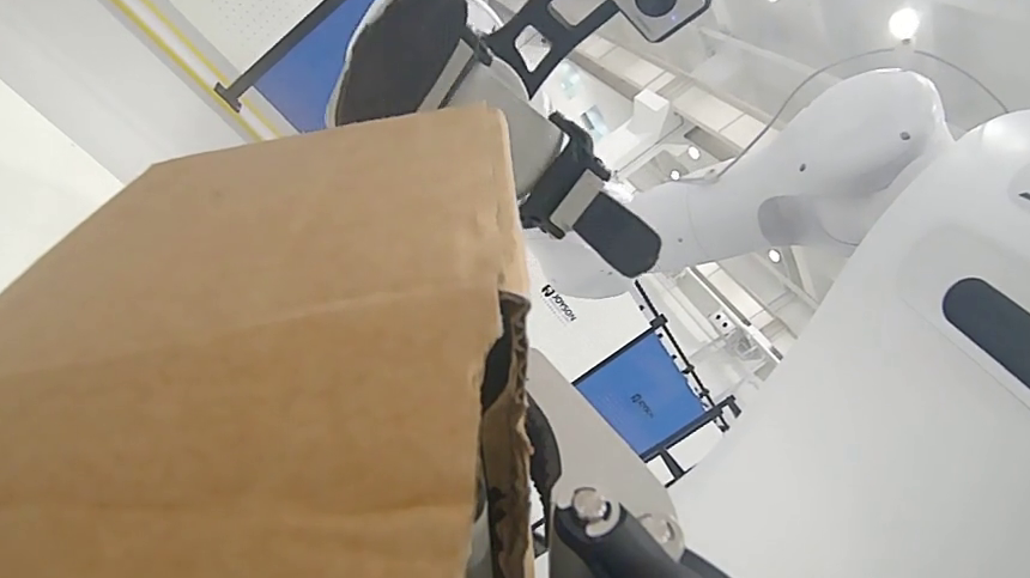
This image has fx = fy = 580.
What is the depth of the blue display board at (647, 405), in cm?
413.5
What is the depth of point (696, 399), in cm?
402.2
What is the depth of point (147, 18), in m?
2.303
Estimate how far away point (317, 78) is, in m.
2.607
